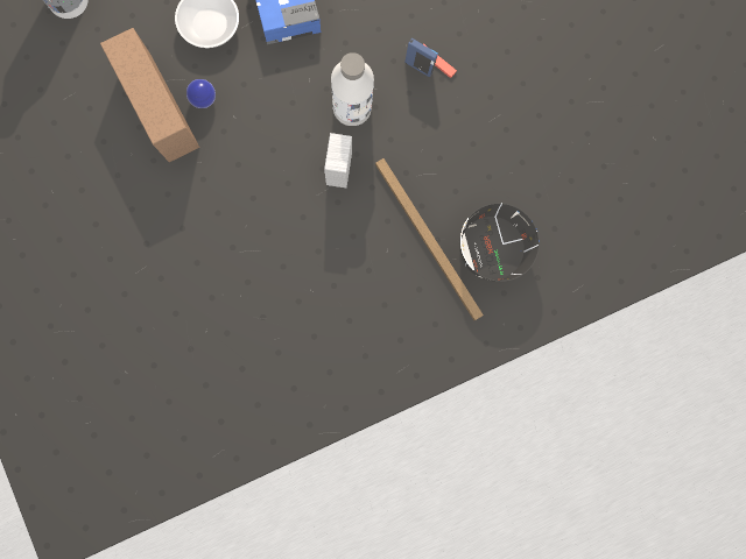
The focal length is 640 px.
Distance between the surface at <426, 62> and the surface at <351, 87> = 14.8 centimeters
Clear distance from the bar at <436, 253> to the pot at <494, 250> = 1.6 centimeters
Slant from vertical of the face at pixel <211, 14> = 89 deg
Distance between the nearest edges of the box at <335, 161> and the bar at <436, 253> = 3.6 centimeters
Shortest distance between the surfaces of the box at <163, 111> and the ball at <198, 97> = 1.7 centimeters
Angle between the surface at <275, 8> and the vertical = 90 deg
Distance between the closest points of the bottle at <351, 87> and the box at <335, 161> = 4.2 centimeters
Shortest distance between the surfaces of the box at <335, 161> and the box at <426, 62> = 15.9 centimeters
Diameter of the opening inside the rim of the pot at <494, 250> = 10.4 centimeters
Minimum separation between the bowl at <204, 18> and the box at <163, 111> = 5.1 centimeters
